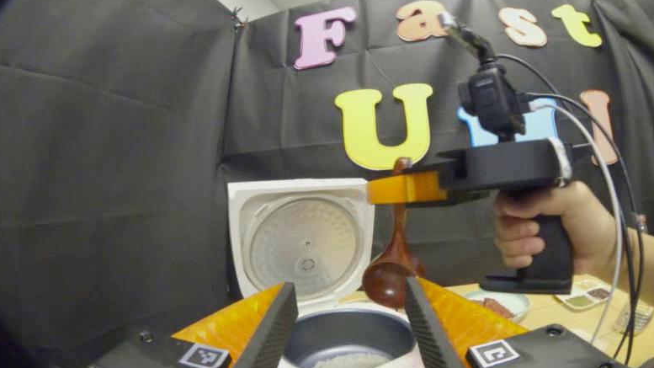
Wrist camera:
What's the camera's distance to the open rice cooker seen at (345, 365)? ~40.4 cm
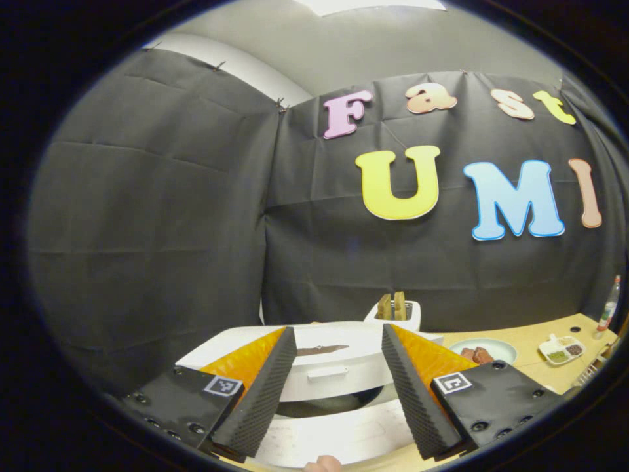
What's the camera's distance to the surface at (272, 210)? ~104.9 cm
